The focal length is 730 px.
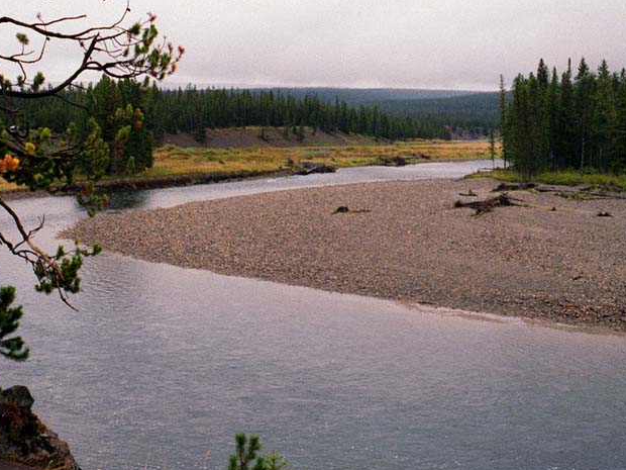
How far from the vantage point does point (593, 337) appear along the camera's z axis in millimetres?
20746

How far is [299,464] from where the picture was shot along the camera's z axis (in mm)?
12793

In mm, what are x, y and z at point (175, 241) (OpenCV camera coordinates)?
(-7117, 313, 37635)

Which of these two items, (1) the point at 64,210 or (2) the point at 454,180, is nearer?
(1) the point at 64,210

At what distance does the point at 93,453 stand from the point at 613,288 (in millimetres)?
19210

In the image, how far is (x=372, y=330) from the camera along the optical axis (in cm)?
2164

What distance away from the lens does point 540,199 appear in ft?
182

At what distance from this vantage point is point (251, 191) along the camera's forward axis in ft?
222

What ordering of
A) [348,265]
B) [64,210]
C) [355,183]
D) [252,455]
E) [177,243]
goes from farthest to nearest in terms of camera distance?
[355,183] > [64,210] > [177,243] > [348,265] > [252,455]

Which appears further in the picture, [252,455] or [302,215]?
[302,215]

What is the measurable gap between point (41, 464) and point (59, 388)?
775 cm

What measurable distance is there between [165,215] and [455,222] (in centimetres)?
1865

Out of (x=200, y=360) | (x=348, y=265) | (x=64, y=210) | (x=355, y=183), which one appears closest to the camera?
(x=200, y=360)

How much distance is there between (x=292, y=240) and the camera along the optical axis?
36.7 m

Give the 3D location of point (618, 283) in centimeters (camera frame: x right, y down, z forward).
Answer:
(1106, 175, 2608)

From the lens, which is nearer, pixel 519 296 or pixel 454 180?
pixel 519 296

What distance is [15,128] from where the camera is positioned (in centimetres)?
981

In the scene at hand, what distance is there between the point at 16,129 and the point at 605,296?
20552 millimetres

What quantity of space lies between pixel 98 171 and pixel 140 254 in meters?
25.2

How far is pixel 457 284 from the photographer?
88.3ft

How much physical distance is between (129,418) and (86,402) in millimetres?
1403

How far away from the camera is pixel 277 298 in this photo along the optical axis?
25.7 meters

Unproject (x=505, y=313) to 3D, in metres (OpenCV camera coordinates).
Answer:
(6.20, 2.54, 23.28)
